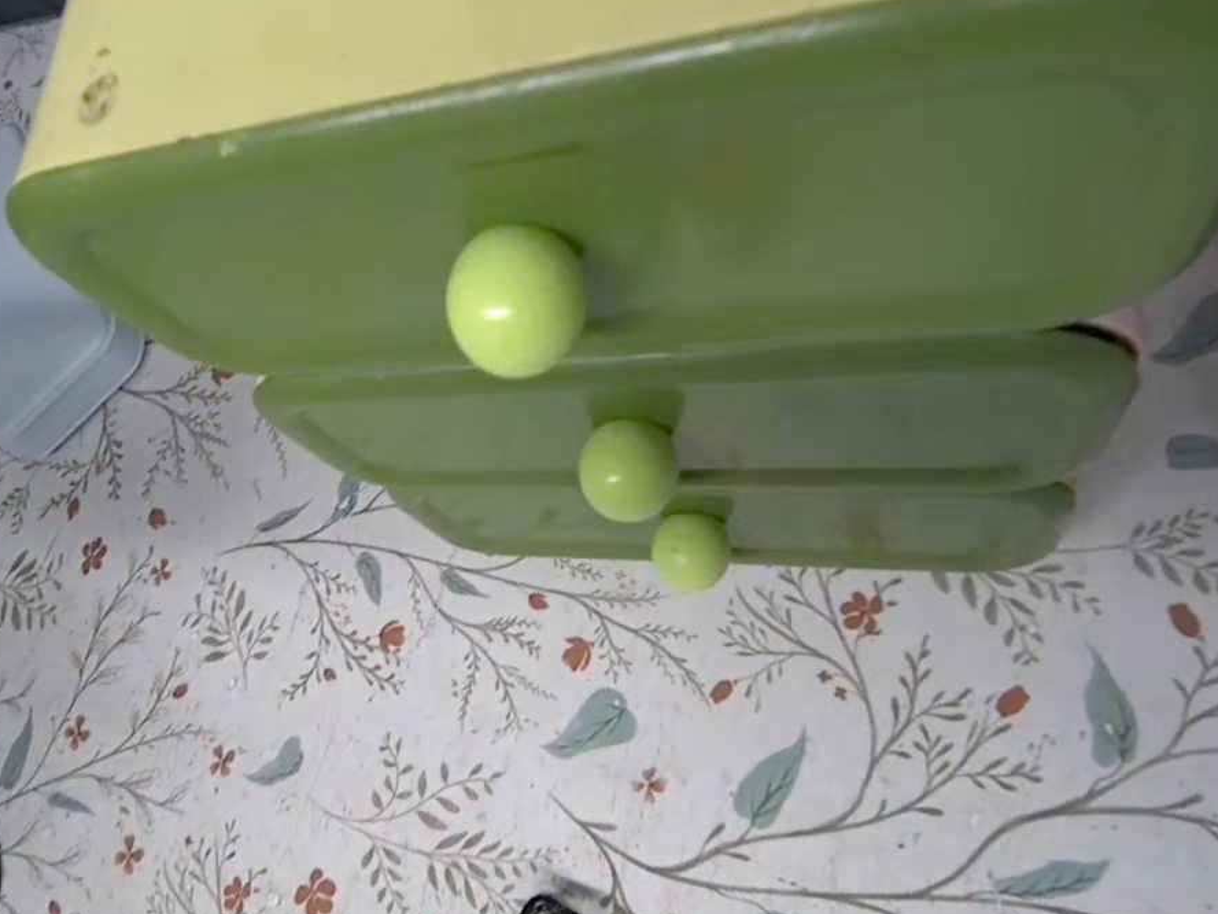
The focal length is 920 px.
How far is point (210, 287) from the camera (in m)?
0.184
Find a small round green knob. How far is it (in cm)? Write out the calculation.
Position in the image: (515, 288)
Opposite edges: (446, 301), (584, 301)
Span in the image = 584 - 446 = 138 px
Real span ≈ 2.2 cm
Depth = focal length * real span / span in the image = 920 * 2.2 / 138 = 14.7 cm
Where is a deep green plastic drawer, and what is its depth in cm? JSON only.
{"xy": [981, 408], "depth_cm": 18.0}
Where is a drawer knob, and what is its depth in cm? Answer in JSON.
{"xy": [633, 448], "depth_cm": 21.3}
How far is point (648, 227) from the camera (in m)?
0.145
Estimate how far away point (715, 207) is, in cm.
13.9
